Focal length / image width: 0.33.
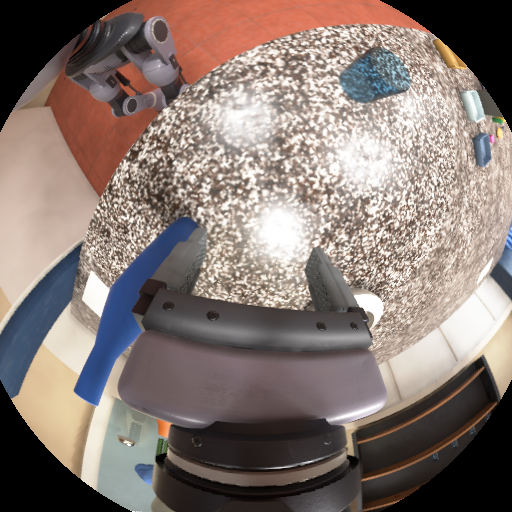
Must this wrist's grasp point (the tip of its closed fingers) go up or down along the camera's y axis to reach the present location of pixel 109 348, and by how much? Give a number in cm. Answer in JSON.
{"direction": "down", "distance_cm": 8.2}

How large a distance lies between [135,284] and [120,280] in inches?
0.75

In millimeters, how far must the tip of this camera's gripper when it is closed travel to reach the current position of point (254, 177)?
146

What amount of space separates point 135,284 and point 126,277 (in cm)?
1.5

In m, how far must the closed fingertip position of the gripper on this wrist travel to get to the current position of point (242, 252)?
0.164

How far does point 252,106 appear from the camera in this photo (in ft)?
0.597

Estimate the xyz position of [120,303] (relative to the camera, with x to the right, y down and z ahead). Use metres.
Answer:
(-0.121, 0.043, 0.116)

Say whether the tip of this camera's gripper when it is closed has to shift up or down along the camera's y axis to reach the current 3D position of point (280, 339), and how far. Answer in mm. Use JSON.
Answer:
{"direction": "down", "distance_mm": 34}

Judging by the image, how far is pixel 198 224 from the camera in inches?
11.25

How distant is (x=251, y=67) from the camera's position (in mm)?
142

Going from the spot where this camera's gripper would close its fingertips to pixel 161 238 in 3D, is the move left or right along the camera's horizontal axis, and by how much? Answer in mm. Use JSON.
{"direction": "left", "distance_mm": 131}

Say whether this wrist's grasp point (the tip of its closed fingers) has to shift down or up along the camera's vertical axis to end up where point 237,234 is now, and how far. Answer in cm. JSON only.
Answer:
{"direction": "up", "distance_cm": 3.3}

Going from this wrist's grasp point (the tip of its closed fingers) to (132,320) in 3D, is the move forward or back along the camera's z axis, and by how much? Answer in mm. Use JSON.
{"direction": "back", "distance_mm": 36}

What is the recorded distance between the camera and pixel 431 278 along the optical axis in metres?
0.356

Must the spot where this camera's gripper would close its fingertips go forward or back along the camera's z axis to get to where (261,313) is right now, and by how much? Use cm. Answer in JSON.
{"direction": "back", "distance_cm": 8.9}

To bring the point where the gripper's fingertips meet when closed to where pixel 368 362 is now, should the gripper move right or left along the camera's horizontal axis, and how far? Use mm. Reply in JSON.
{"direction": "right", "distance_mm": 41}

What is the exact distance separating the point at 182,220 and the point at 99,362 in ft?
0.780

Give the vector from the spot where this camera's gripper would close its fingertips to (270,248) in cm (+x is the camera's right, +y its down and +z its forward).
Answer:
(2.4, -0.9, 15.6)

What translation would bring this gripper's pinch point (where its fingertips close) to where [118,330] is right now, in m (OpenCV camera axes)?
(-0.120, 0.068, -0.050)

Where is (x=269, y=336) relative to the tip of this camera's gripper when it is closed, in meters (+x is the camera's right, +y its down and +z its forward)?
(0.002, 0.033, -0.098)
